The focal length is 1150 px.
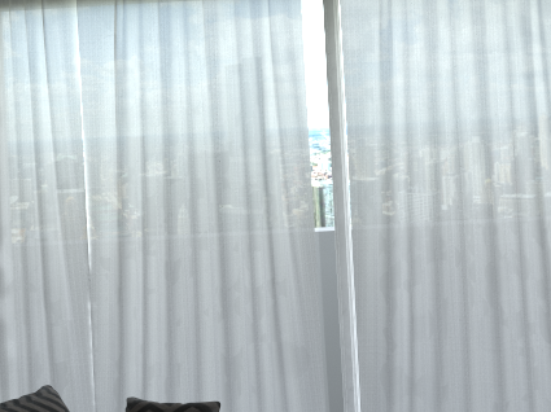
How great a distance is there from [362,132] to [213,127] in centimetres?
72

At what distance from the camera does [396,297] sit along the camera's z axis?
216 inches

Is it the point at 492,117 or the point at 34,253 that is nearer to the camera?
the point at 492,117

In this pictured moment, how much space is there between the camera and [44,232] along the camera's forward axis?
568 cm

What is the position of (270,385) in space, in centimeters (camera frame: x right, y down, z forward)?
(-2, 86, 565)

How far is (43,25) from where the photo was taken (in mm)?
5633

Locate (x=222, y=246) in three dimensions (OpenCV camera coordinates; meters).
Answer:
(-0.25, 0.19, 5.58)

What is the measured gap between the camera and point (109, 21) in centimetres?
565

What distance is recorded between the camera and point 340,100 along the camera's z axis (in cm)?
560

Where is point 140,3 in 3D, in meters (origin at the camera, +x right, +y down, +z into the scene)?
(-0.66, -0.99, 5.60)

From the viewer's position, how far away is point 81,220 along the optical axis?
569 centimetres

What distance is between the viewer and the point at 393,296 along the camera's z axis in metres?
5.45

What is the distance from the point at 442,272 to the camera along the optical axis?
543cm

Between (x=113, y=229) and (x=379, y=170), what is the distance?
134cm

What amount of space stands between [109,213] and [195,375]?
891 mm

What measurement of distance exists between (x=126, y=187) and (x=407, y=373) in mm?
1621

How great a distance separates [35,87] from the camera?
18.5 feet

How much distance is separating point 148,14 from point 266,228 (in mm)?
1201

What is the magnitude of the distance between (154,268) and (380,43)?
1.56 meters
